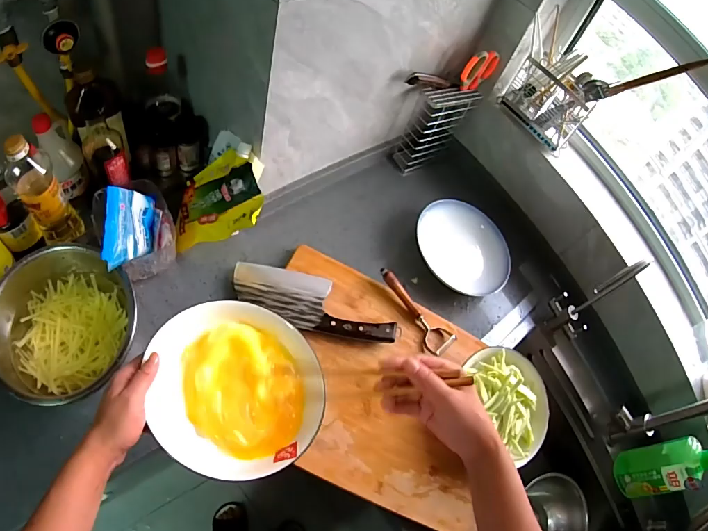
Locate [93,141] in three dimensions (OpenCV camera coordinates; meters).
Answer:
(-0.371, -0.202, 0.535)

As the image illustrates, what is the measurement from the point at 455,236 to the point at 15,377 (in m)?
0.777

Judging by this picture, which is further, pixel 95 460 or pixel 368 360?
pixel 368 360

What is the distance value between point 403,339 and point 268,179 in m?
0.340

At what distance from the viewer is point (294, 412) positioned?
1.495ft

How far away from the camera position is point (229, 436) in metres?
0.412

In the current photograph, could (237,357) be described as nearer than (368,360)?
Yes

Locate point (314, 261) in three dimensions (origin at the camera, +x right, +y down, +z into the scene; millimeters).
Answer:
(-65, -6, 705)

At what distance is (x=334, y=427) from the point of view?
598 millimetres

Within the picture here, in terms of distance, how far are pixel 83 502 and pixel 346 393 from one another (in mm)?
414

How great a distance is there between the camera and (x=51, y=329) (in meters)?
0.513

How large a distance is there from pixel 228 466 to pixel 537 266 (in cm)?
77.7

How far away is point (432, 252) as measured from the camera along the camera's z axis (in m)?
0.771

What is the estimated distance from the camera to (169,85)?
0.698m

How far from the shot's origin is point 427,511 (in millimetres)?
575

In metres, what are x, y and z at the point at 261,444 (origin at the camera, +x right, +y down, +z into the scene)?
(-0.095, 0.192, 0.422)

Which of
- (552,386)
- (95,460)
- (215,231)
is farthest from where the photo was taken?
(552,386)

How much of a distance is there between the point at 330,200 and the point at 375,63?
0.290m

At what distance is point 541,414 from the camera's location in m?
0.672

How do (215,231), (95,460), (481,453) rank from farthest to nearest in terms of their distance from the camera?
(215,231) → (481,453) → (95,460)

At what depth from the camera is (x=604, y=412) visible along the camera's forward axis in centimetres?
78.7

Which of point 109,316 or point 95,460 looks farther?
point 109,316

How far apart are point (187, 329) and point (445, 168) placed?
688 millimetres
